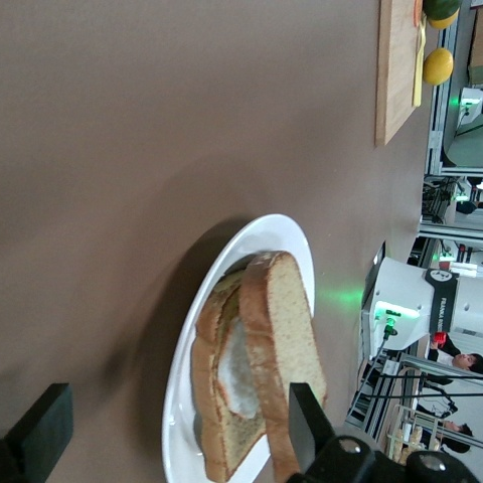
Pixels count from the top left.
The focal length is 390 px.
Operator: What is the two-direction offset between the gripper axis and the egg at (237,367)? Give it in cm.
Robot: 3.2 cm to the right / 2.9 cm down
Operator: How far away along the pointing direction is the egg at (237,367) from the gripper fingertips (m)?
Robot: 0.097 m
